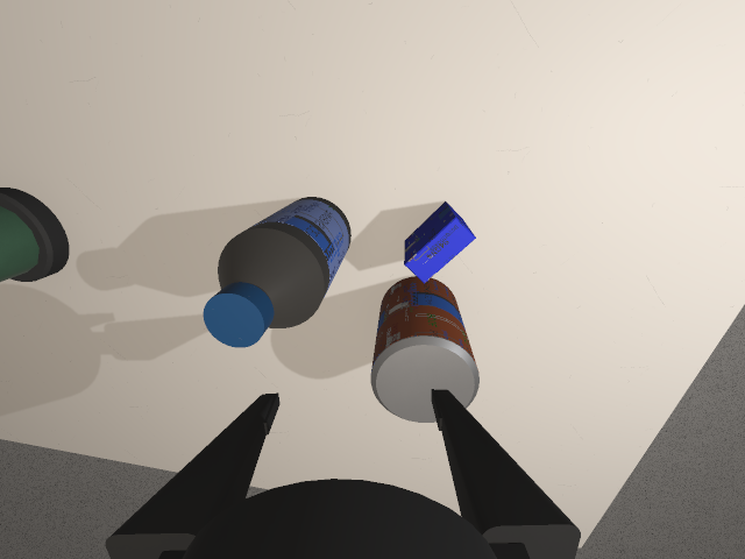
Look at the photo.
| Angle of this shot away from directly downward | 23° |
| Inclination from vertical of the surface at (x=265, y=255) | 33° |
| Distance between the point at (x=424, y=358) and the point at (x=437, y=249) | 0.076 m |
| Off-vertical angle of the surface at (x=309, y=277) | 33° |
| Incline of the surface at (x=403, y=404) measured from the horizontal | 0° |
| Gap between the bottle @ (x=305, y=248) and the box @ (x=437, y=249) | 0.048 m |
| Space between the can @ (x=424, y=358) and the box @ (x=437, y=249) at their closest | 0.018 m |
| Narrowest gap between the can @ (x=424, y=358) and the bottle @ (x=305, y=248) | 0.052 m |
